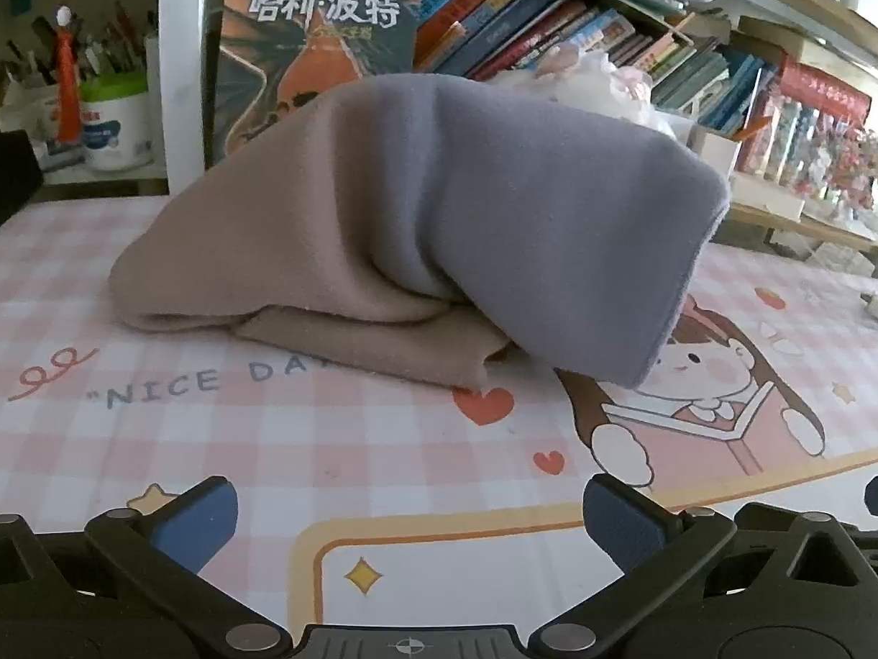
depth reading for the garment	10.9 inches
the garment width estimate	6.3 inches
